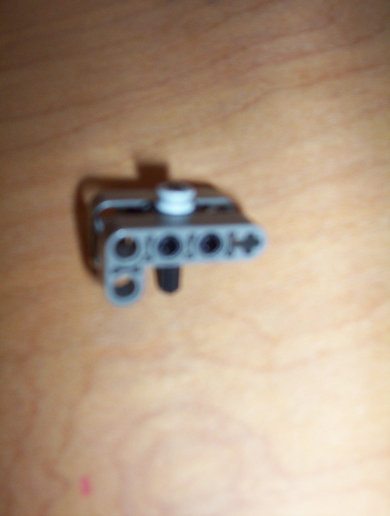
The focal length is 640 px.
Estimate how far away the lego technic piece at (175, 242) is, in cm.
13.3
